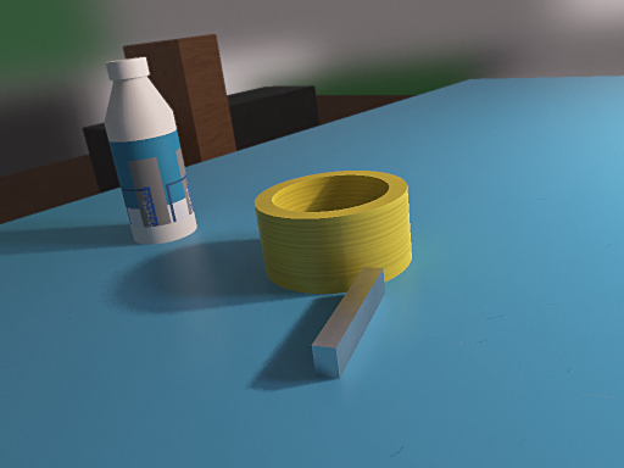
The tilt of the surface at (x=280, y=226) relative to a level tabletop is 90 degrees.
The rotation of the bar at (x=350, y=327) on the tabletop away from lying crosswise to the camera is 68 degrees.
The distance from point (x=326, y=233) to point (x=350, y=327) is 6.9 centimetres.
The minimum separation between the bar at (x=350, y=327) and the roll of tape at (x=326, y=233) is 0.4 centimetres.
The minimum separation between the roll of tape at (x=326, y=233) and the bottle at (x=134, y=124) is 9.7 centimetres.
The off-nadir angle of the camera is 69 degrees.
